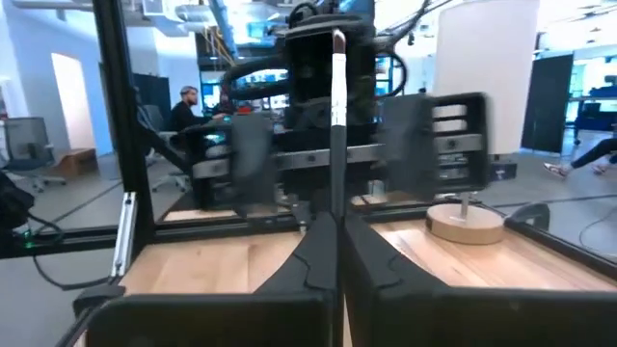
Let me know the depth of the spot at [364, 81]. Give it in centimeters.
20.1 cm.
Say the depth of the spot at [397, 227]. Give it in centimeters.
65.4 cm.
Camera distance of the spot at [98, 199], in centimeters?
350.9 cm.
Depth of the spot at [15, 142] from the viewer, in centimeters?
351.6 cm.
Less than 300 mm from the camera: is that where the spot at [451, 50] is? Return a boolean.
False
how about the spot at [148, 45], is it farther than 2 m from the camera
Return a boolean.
True
